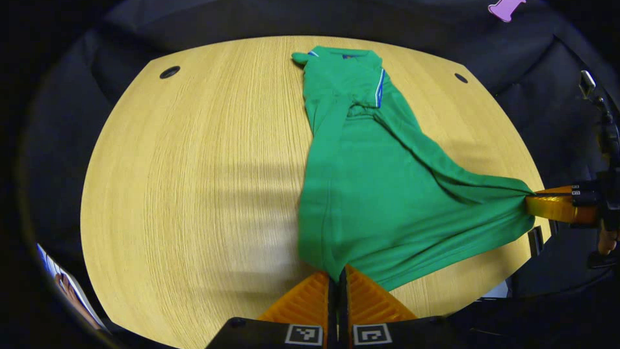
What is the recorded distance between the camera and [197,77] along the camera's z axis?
1.054 feet

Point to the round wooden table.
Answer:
(198, 176)

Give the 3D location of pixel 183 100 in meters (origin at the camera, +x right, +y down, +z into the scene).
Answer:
(-0.223, -0.146, 0.290)

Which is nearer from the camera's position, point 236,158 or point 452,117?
point 236,158

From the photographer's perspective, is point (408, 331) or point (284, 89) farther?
point (284, 89)

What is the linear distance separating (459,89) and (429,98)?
165 millimetres

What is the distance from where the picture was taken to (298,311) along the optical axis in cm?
8.3

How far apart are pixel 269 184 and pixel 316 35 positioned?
1.594ft

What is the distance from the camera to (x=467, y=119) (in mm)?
329

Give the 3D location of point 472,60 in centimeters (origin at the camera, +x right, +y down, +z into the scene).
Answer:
(57.5, -50.8, 48.1)

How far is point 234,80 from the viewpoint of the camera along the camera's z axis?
316mm

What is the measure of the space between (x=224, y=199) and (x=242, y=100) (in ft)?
0.570

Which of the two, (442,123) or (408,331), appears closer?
(408,331)

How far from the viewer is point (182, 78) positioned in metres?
0.316

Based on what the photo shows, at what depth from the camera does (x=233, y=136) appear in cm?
26.3

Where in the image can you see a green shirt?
(374, 176)

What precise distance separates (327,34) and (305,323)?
24.95 inches

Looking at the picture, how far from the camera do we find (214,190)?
0.756 feet

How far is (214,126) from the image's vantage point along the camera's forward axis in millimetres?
268
